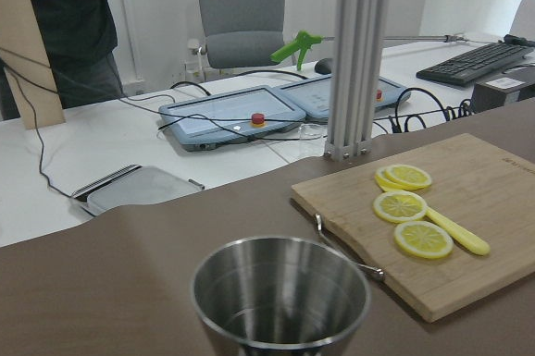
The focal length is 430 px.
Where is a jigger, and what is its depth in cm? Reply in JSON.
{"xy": [280, 302], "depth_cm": 18.5}
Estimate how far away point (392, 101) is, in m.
1.035
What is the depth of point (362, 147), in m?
0.645
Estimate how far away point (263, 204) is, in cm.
55.8
